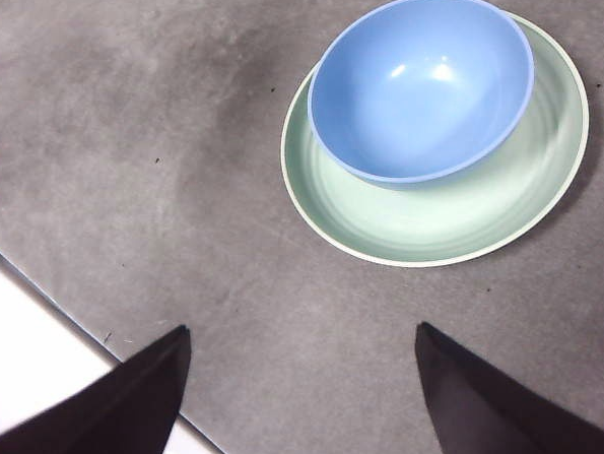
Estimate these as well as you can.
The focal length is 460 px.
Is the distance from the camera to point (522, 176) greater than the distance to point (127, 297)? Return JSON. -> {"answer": false}
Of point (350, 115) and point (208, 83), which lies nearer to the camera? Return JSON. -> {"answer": "point (350, 115)"}
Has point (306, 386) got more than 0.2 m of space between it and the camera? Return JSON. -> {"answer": true}
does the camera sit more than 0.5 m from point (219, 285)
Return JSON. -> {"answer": false}
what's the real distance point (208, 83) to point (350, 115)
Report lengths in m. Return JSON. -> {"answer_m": 0.153}
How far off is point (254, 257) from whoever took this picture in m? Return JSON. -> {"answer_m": 0.350}
